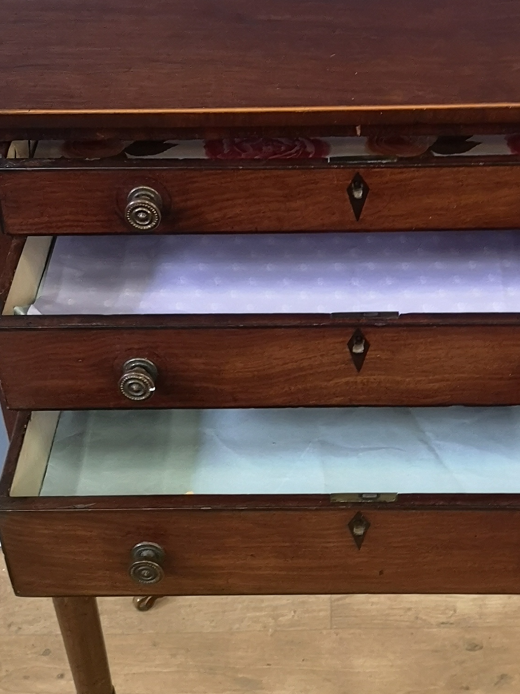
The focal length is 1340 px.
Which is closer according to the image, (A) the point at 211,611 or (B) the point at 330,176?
(B) the point at 330,176

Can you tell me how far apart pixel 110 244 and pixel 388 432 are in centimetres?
31

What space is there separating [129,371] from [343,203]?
220mm

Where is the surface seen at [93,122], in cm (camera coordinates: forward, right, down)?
(105, -12, -17)

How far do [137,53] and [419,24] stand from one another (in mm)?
229

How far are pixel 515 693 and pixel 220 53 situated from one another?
93 centimetres

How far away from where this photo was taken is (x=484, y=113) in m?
1.02

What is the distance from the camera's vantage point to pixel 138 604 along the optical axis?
180 centimetres

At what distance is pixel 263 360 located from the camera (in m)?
1.11

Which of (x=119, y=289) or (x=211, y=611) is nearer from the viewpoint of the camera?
(x=119, y=289)

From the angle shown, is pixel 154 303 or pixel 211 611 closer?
pixel 154 303

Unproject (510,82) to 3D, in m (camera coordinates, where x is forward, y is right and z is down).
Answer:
(1.05, 0.19, -0.20)

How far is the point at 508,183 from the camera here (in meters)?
1.06

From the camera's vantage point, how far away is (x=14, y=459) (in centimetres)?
118

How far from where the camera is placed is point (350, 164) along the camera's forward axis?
3.48ft

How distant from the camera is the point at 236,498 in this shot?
1.13 m

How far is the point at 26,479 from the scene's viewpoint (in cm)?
122

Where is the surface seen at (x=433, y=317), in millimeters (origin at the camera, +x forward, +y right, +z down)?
(1083, 140, -23)

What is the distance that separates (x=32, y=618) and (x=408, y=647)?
1.66 feet

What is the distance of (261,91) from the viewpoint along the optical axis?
105 cm

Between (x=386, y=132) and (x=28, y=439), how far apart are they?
1.44 feet
